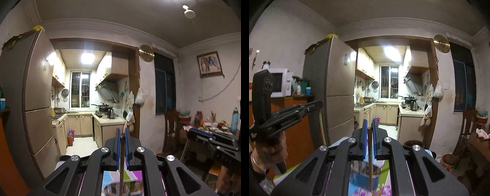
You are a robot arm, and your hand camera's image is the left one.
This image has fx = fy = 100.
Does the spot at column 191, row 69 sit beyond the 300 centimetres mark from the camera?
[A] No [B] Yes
[A] No
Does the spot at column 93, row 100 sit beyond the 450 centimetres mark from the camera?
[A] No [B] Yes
[A] No
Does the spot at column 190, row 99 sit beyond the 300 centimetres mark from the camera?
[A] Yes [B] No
[B] No
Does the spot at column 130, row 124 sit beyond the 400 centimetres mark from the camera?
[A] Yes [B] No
[B] No
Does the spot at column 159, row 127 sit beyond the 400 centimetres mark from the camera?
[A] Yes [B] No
[B] No
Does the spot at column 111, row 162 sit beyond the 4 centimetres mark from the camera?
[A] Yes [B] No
[A] Yes
